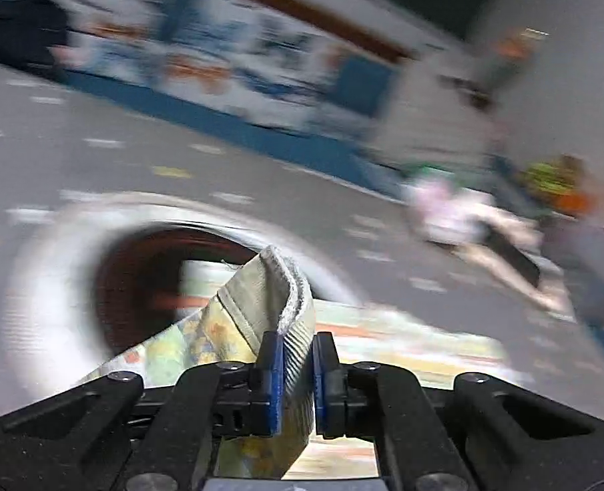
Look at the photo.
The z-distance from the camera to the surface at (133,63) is 161.7 cm.
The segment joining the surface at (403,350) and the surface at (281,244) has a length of 17.2 cm.
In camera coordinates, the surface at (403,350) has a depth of 43.1 cm.
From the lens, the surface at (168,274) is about 40.2 cm away.
